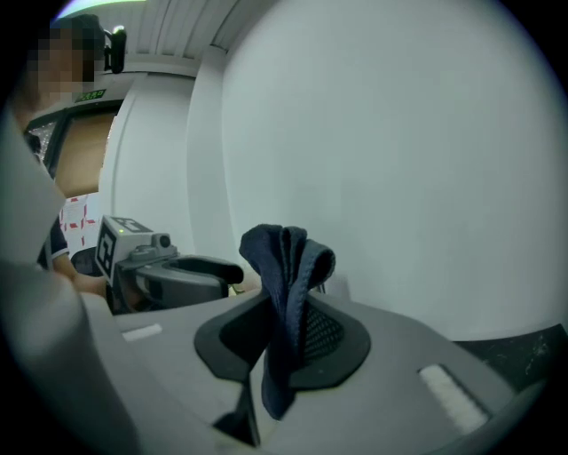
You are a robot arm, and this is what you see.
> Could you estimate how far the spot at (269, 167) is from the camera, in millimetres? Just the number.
392
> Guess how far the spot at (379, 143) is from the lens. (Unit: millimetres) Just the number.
176
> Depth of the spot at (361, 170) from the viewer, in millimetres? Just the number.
209
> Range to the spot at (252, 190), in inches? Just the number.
18.7
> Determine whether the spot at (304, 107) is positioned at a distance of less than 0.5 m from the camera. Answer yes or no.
yes
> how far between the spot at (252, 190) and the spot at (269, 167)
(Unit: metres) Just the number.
0.121
